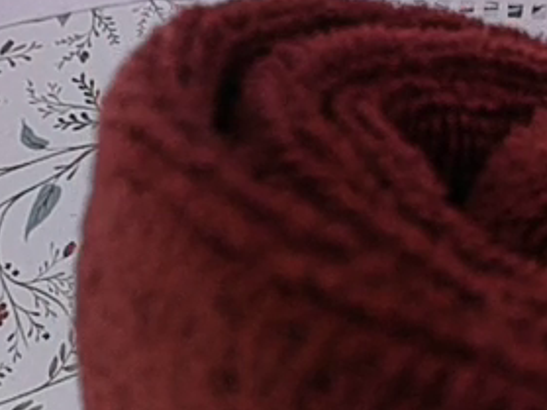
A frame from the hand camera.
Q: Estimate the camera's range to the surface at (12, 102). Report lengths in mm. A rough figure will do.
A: about 372 mm
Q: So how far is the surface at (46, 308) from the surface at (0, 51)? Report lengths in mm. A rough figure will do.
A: about 175 mm
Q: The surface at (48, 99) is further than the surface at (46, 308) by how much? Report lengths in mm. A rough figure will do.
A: about 52 mm
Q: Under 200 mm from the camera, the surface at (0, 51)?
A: no
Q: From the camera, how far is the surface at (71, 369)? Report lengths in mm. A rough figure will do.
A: about 300 mm
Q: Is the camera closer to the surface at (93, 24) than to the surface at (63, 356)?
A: no
